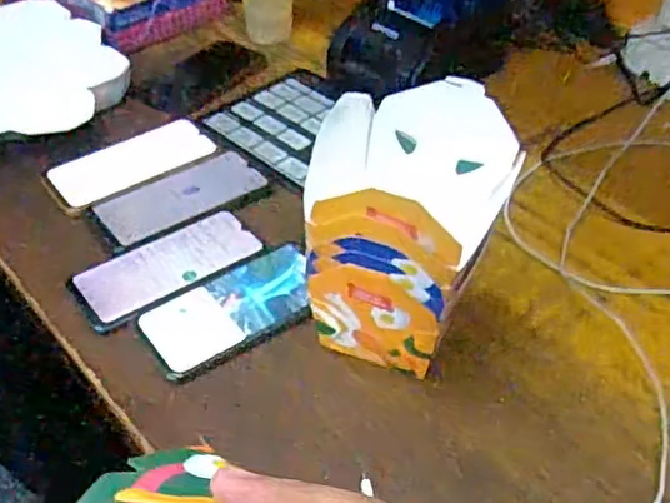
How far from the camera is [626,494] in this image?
50.8 centimetres

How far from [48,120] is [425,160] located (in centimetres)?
53.1

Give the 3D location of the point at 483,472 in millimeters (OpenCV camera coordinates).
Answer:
(105, 157, 532)

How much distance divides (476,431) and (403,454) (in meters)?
0.060

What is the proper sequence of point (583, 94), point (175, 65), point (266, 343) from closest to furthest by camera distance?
point (266, 343) < point (583, 94) < point (175, 65)

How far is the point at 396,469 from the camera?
1.742ft

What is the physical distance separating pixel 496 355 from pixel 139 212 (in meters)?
0.352

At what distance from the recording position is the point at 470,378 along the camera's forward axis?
0.591 m

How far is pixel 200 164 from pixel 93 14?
0.292 meters

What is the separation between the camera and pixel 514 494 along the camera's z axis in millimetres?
517

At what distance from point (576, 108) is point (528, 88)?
0.067 m

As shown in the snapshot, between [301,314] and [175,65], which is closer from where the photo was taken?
[301,314]

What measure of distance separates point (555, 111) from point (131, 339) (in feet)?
1.770

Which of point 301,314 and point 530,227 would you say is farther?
point 530,227

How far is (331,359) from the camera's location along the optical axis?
0.596 m

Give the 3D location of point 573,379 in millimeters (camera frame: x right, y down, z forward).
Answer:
(184, 100, 587)

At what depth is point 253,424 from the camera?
54.9 centimetres

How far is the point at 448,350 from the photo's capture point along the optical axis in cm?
60.4

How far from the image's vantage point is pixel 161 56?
0.977 m

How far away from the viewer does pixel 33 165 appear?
76.6 cm

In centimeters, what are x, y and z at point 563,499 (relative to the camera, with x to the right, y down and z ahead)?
(15.6, 17.0, 51.2)

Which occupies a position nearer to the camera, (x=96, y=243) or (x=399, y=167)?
(x=399, y=167)

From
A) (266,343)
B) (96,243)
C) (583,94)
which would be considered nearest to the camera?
(266,343)
